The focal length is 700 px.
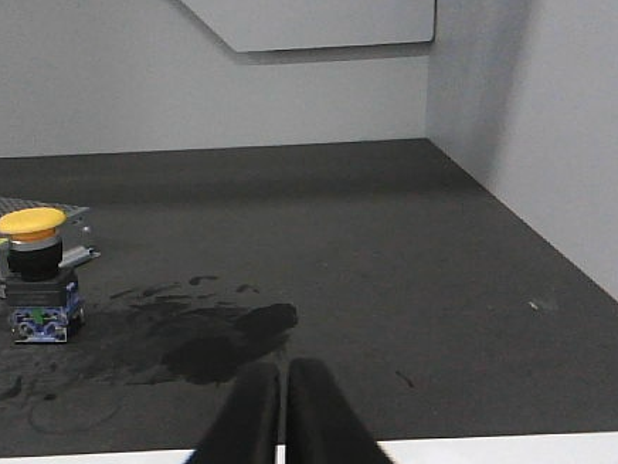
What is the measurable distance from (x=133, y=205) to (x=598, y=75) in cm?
44.8

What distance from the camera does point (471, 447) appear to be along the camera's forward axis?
272mm

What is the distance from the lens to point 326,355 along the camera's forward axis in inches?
15.37

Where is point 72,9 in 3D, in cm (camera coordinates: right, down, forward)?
(-30.7, -29.0, 90.9)

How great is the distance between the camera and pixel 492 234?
57.3 cm

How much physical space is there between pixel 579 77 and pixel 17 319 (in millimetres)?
400

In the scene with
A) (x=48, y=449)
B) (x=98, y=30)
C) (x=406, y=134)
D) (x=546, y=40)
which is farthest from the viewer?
(x=406, y=134)

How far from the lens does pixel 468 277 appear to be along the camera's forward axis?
0.492 m

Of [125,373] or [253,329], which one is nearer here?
[125,373]

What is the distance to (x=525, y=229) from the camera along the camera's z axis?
23.01 inches

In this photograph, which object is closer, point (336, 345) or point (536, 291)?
point (336, 345)

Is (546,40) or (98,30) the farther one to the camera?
(98,30)

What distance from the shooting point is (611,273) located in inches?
17.87

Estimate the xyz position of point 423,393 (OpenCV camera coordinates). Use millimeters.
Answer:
(56, 80, 351)

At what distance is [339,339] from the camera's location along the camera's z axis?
40.8cm

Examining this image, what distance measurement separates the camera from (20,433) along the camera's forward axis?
32.8cm

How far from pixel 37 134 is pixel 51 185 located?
198 mm

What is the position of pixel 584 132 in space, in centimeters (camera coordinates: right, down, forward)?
(18.7, -6.8, 49.0)

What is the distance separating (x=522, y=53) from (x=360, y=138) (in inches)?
15.98

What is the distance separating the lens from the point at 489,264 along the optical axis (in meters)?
0.513

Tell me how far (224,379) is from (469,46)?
0.517 m

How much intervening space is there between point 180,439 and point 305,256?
244 mm

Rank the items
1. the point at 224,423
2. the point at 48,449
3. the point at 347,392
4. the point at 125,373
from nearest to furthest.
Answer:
the point at 224,423, the point at 48,449, the point at 347,392, the point at 125,373
